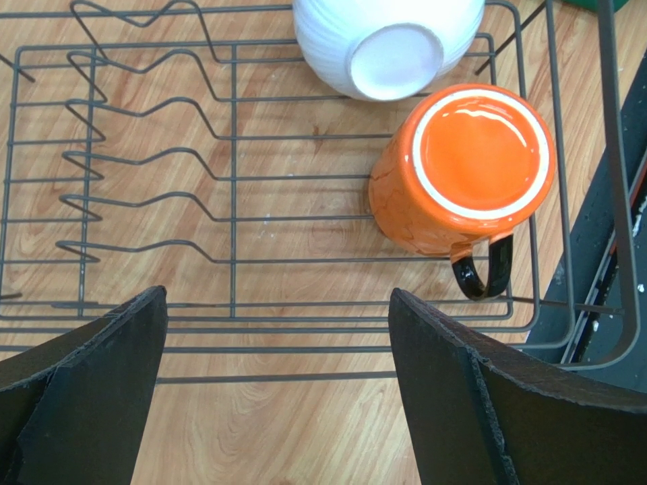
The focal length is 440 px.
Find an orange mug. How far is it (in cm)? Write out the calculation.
Location: (459, 171)
Edge pixels: (398, 129), (525, 220)
Span in the image = √((525 - 398)² + (220 - 129)²) = 156 px
True span ≈ 8.0 cm
Depth = focal length × true span / span in the image = 440 × 8.0 / 156 = 22.6 cm
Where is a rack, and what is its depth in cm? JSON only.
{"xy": [232, 152], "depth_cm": 34.2}
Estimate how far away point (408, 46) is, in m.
0.24
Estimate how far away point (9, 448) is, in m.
0.06
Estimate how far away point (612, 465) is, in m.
0.05
